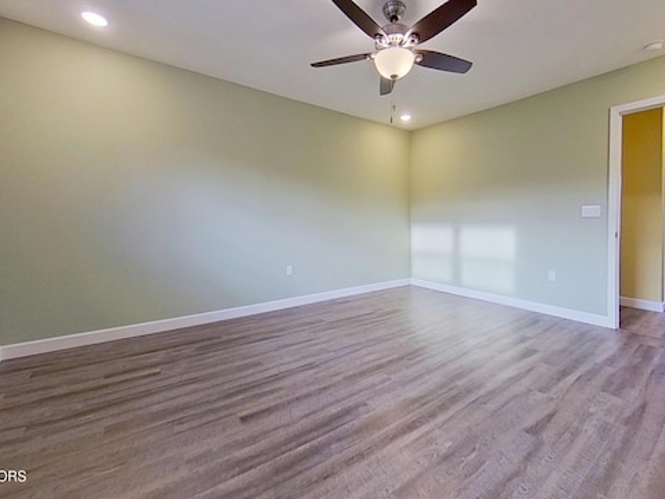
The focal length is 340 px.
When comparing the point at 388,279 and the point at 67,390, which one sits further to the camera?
the point at 388,279

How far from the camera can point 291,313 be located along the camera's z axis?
4.09 m

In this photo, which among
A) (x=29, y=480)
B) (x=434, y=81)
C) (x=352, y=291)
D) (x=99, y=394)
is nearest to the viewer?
(x=29, y=480)

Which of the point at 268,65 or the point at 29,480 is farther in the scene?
the point at 268,65

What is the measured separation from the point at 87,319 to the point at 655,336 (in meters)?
5.14

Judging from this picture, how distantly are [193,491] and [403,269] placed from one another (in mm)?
4618

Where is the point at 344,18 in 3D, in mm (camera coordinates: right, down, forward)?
(101, -1684, 2513)

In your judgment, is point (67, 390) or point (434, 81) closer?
point (67, 390)

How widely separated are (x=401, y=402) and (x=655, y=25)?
3.28 metres

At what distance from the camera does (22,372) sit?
8.82 feet

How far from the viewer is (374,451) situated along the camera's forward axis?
63.7 inches

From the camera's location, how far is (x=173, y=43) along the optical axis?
120 inches

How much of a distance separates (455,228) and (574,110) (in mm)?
2035

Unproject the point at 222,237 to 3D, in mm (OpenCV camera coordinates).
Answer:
(-1167, -127, 3866)

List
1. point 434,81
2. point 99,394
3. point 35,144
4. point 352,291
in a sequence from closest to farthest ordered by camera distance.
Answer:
point 99,394
point 35,144
point 434,81
point 352,291

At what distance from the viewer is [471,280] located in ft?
15.4

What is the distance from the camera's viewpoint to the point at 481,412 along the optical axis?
1.88m

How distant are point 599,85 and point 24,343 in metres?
5.67

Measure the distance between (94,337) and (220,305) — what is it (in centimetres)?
110

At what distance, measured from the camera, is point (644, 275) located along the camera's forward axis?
12.7 ft

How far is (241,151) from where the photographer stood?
156 inches

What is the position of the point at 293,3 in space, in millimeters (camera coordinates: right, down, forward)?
(-254, -1681, 2387)

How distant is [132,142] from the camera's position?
3343mm
